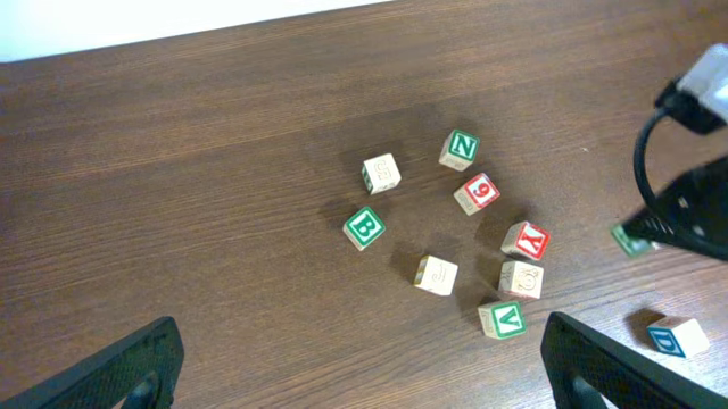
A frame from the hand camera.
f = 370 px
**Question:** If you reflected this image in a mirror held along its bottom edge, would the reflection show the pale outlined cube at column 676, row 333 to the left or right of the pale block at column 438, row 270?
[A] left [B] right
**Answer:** B

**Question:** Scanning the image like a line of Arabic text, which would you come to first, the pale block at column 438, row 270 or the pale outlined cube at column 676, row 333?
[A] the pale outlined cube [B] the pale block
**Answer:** A

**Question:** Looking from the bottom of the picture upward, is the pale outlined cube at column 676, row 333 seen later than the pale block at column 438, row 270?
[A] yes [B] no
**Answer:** B

